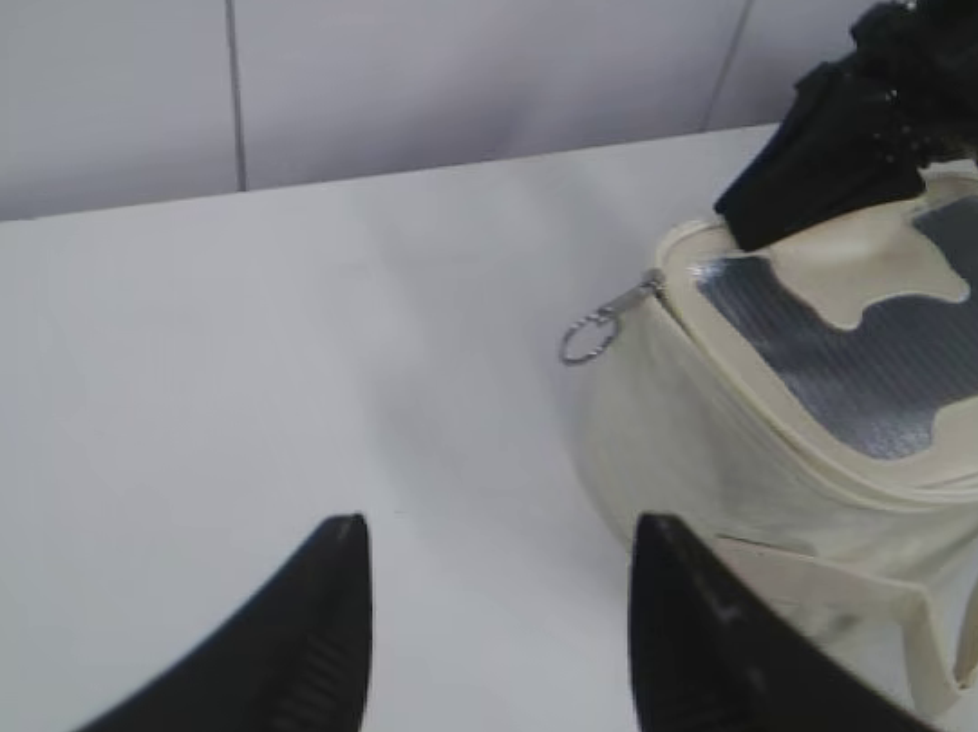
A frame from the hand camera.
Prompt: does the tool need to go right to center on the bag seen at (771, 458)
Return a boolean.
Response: true

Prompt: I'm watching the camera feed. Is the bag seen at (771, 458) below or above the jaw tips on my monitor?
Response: above

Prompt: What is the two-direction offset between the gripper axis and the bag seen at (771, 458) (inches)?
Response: right 3.6, down 2.7

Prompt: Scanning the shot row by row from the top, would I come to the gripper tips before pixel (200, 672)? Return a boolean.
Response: true

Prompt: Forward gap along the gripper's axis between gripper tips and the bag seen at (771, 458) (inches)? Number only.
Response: 6.4

